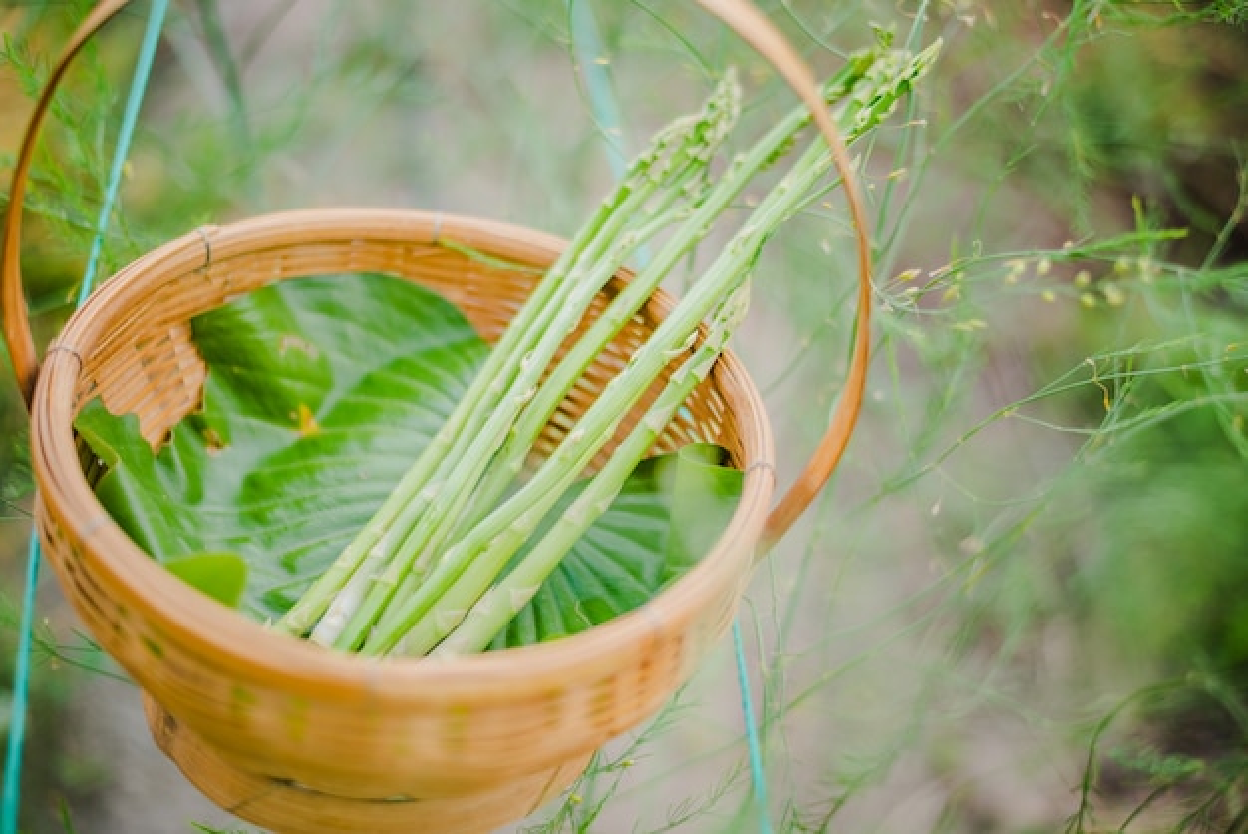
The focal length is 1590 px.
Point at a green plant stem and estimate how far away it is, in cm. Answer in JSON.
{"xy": [517, 348], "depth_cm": 55.2}
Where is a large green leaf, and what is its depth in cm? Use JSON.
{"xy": [353, 443], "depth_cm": 57.9}
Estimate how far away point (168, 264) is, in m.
0.530
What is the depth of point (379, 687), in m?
0.407
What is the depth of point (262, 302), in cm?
57.2
